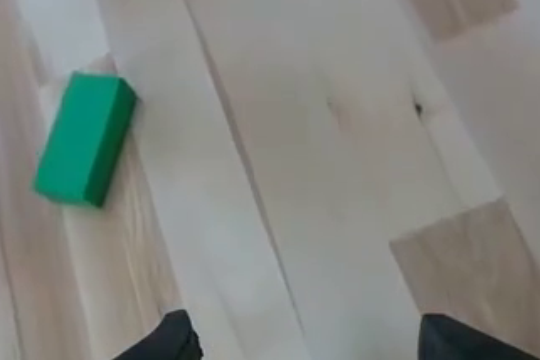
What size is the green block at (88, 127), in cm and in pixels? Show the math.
Real size ~ 6.2 cm
Edge pixels: (65, 202), (105, 76)
Size in the image = sqrt((105 - 65)**2 + (202 - 76)**2) = 132 px
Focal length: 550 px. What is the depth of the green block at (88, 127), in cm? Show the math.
Depth = focal length * real size / size in the image = 550 * 6.2 / 132 = 25.8 cm
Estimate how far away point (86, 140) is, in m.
0.245
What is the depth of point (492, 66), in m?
0.223
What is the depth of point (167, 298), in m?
0.230
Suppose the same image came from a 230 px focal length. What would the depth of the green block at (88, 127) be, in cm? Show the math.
Depth = focal length * real size / size in the image = 230 * 6.2 / 132 = 10.8 cm
